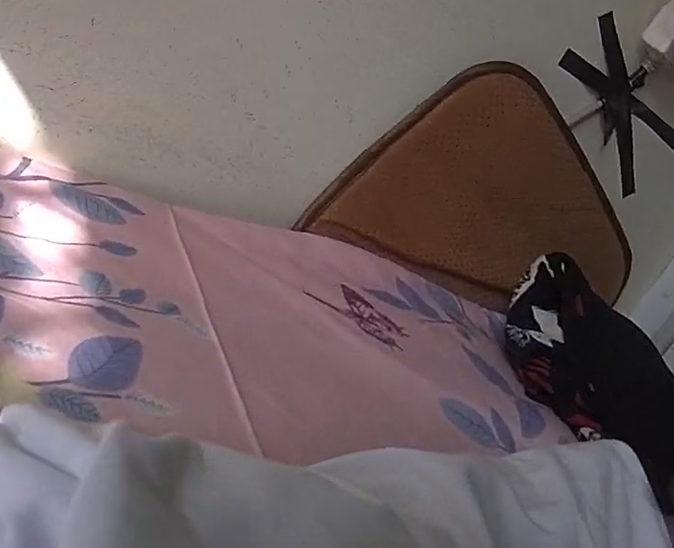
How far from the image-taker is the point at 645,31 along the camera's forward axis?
554mm

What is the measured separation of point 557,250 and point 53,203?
0.452 metres

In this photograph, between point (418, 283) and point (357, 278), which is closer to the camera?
point (357, 278)

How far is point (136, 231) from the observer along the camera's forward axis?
1.358 ft

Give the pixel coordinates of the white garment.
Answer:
(270, 504)

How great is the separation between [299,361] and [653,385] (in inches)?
13.37

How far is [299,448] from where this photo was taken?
1.018ft

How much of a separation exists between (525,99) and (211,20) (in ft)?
0.842

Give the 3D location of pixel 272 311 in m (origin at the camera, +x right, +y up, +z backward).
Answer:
(-0.038, -0.022, -0.410)

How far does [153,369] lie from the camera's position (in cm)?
29.9

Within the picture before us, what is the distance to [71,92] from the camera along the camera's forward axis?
1.344ft

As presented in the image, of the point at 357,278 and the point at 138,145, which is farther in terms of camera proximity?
the point at 357,278

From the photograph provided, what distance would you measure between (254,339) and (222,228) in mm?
128

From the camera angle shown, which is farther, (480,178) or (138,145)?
(480,178)

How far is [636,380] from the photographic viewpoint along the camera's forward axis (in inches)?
20.90

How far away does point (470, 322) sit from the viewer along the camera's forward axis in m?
0.570

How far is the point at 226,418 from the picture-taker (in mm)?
298

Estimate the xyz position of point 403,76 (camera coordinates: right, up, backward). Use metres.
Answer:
(0.052, 0.146, -0.501)
